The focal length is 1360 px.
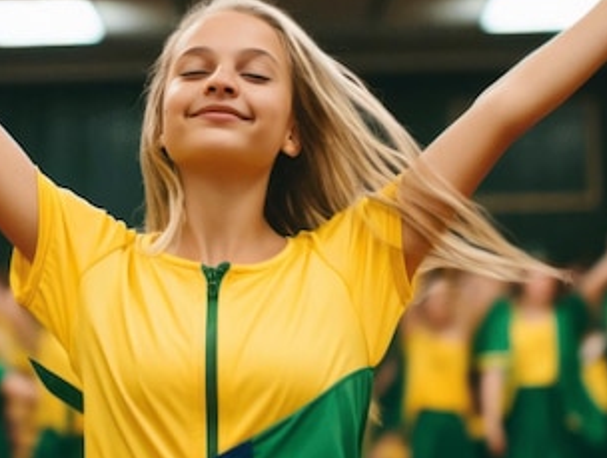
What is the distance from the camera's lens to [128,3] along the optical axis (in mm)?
7215

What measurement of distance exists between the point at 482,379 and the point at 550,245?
11.8 feet

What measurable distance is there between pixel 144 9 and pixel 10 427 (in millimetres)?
2361

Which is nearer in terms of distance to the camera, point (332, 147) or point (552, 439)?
point (332, 147)

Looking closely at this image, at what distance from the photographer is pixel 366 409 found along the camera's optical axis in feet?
4.95

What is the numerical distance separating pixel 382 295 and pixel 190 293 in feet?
0.75

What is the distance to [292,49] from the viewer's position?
5.40 feet

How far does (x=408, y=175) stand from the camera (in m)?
1.55

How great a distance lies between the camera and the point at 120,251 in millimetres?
1544

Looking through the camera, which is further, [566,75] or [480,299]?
[480,299]

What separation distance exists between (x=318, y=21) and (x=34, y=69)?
2.32 meters

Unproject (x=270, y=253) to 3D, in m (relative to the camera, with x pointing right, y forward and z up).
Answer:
(-0.04, 1.60, -0.03)

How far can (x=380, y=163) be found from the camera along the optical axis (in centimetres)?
172

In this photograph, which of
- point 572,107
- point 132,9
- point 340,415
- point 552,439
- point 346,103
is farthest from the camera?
point 572,107

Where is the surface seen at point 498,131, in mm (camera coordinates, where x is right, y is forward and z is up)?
(216, 1531, 109)

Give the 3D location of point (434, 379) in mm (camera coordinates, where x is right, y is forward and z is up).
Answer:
(609, 6380, -700)

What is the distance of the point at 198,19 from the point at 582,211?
28.8ft

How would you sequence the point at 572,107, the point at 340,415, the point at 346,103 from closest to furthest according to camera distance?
the point at 340,415 → the point at 346,103 → the point at 572,107

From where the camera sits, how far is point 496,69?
33.4 feet

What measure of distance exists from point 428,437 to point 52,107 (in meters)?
4.69

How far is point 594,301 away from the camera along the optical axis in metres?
6.72

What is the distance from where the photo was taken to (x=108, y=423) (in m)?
1.42
